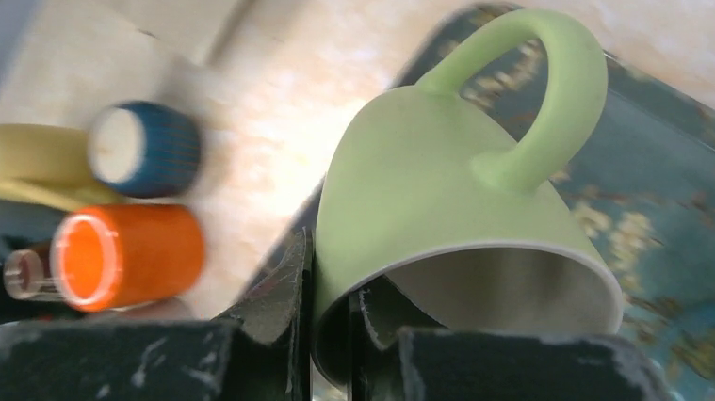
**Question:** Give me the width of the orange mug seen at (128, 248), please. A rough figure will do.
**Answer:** Roughly 8 centimeters.

